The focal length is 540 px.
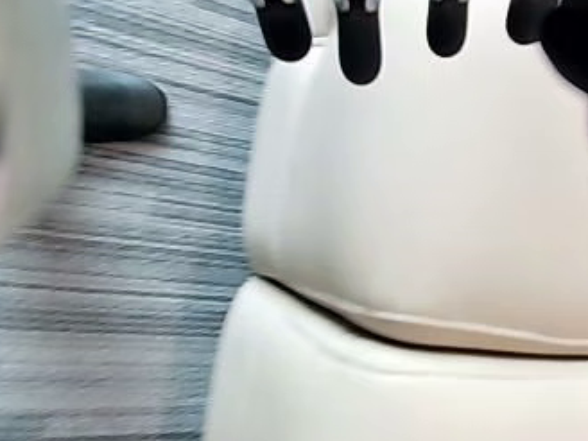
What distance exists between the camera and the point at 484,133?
27.7 centimetres

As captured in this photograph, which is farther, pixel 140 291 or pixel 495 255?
pixel 140 291

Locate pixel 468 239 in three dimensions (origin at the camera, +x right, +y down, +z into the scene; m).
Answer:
(0.092, 0.010, 0.277)

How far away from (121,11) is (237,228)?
26.2cm

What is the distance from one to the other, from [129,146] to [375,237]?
0.397 metres

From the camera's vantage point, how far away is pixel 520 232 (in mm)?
279

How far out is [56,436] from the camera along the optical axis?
0.613m

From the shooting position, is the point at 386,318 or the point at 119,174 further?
the point at 119,174

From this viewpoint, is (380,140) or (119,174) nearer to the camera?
(380,140)

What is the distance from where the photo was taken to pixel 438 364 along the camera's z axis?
29.2cm

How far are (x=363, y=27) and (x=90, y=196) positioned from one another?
1.647ft

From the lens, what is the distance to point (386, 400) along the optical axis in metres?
0.292

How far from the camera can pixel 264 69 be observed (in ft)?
2.149

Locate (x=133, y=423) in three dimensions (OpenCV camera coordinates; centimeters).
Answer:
(-15.7, 20.5, 63.2)

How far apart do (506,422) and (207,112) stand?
470 mm

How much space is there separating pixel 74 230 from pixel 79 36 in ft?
0.641

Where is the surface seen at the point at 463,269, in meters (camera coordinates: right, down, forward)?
(0.089, 0.026, 0.277)

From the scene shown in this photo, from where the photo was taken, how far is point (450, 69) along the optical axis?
28.6 centimetres

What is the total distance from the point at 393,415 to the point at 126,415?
0.416m

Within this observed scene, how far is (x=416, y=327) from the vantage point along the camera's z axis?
0.283 metres

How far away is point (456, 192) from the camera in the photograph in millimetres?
278
